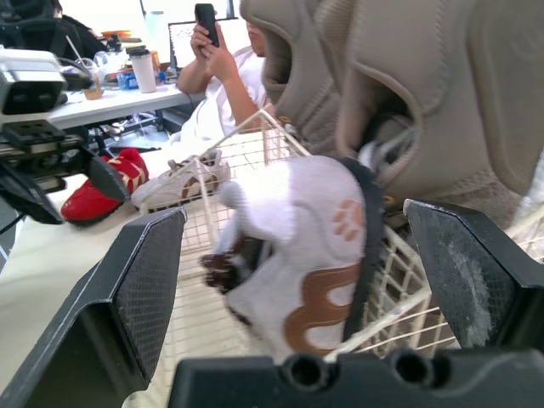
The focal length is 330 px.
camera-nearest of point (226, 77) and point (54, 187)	Point (54, 187).
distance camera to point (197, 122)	112.2 centimeters.
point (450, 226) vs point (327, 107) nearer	Point (450, 226).
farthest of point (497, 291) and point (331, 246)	Point (331, 246).
